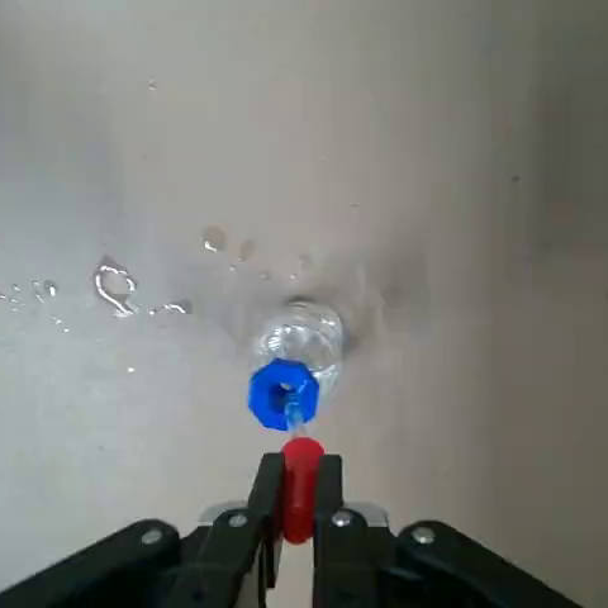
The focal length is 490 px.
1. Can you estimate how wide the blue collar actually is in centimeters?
3.4 centimetres.
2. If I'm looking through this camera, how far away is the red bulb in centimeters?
13.9 centimetres.
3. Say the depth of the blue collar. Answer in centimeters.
24.3 centimetres.
